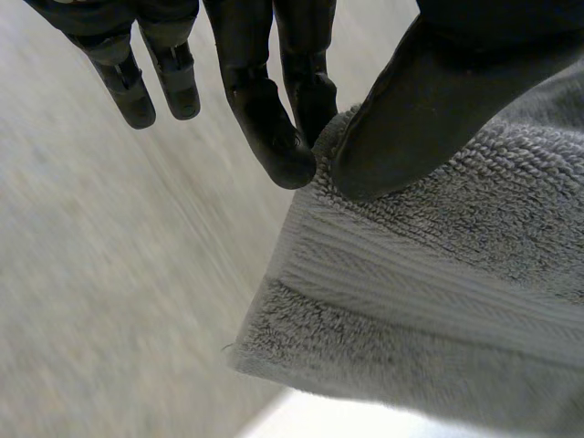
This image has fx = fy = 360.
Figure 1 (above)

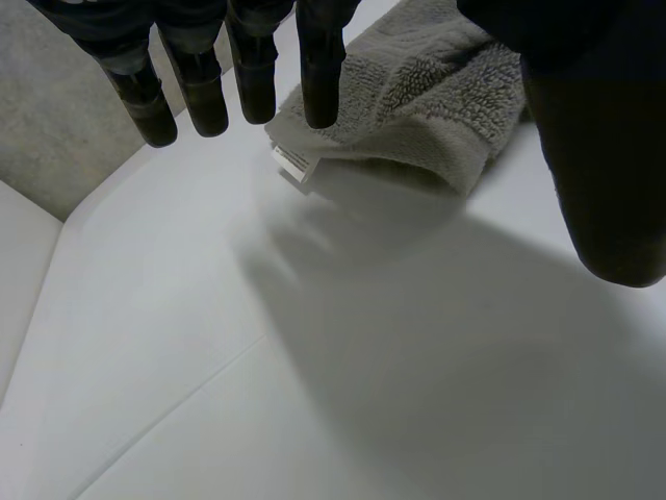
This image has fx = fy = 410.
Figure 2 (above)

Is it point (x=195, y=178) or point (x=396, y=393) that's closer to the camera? Point (x=396, y=393).
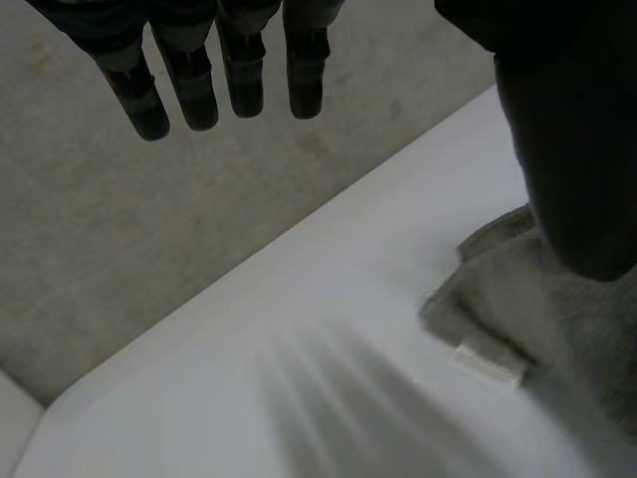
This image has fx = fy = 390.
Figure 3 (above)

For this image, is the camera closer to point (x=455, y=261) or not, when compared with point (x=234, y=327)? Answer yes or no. Yes.
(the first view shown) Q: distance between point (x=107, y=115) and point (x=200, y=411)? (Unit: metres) 0.458 m.
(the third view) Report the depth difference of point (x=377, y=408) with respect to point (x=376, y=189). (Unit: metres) -0.382 m.
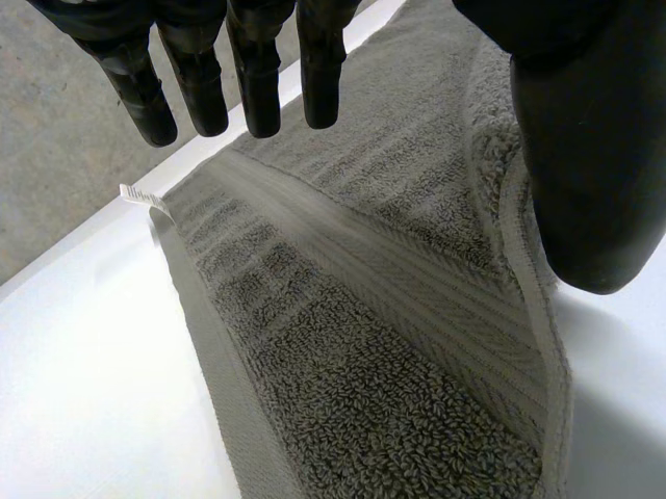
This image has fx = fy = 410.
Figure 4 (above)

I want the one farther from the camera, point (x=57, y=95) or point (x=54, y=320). Point (x=57, y=95).
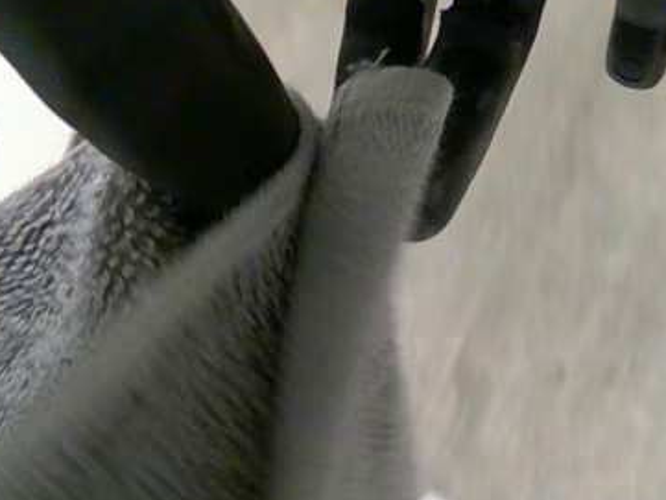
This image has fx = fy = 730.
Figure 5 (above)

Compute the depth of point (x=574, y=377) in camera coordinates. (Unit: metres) 0.572 m.
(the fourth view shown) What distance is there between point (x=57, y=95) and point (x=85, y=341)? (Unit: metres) 0.435 m.
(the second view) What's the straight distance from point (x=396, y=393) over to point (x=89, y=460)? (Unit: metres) 0.172 m.
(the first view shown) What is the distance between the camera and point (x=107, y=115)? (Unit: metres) 0.543 m.
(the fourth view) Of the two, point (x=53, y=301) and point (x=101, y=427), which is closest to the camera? Point (x=101, y=427).
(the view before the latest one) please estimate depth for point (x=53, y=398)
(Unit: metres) 0.249 m.
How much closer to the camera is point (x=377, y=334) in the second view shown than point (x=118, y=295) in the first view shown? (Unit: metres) 0.342 m.
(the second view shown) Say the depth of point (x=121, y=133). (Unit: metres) 0.608 m.
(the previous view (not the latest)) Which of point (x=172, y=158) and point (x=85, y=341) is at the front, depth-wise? Point (x=85, y=341).
